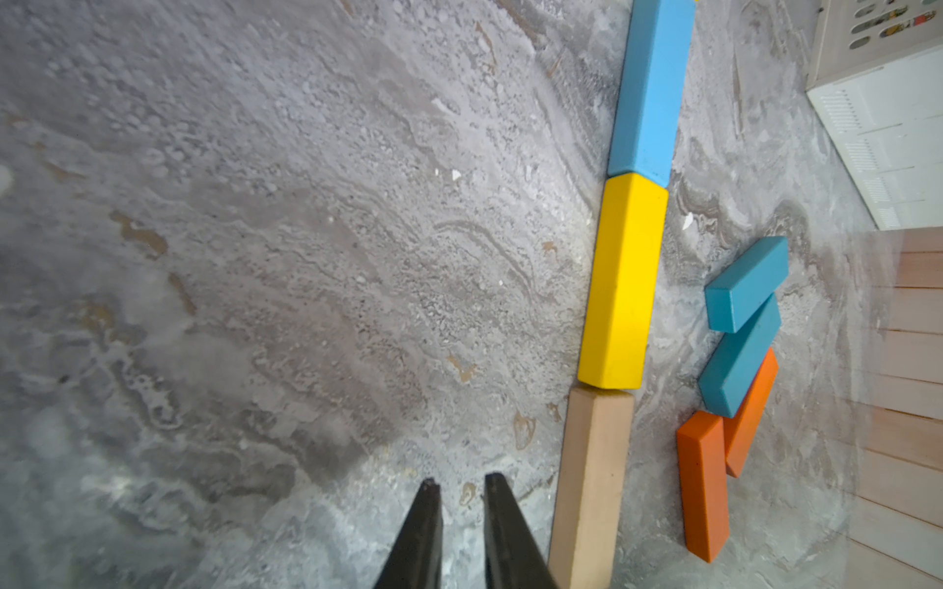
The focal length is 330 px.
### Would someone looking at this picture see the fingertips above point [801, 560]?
Yes.

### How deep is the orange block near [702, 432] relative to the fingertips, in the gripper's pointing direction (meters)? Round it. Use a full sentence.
The approach-axis offset between the TCP and the orange block near [702, 432] is 0.08 meters.

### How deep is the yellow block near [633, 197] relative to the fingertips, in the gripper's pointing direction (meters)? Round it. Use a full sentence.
The approach-axis offset between the TCP and the yellow block near [633, 197] is 0.08 meters.

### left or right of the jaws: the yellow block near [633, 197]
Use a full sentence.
Measured against the claw, the yellow block near [633, 197] lies right.

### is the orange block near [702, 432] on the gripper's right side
yes

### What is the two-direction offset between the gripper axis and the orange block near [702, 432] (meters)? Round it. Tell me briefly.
It's 0.15 meters right and 0.07 meters down.

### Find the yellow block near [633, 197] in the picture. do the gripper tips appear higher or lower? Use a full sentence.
The gripper tips are lower in the picture.

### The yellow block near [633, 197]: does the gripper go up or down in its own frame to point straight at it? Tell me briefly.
Move the gripper up.

